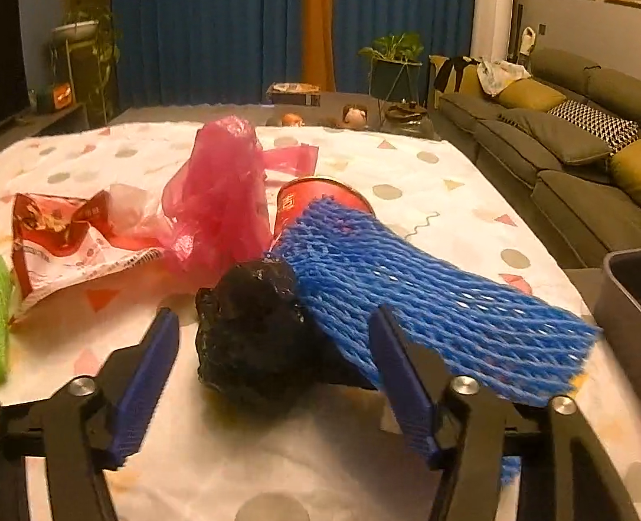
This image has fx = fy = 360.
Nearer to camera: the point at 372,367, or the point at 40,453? the point at 40,453
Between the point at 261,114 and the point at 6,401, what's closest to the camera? the point at 6,401
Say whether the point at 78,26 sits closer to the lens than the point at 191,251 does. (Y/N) N
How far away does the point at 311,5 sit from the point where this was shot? 97 in
